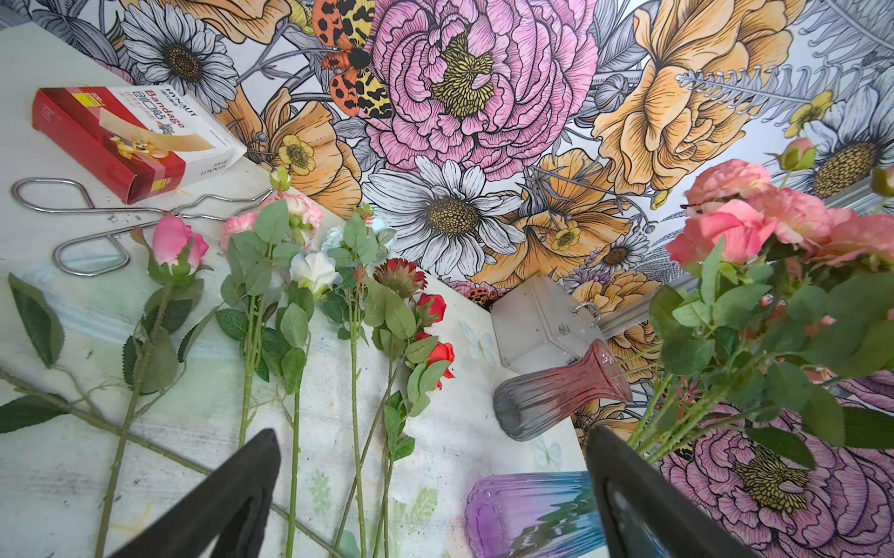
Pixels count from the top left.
Question: Would a gripper starting at the left edge of the image have more or less risk of hitting the pink ruffled bloom than one at the right edge?
Answer: more

Question: With pixel x growing to the right, is the pink ruffled bloom's x-coordinate larger or smaller than the gripper's in the camera image?
Answer: smaller

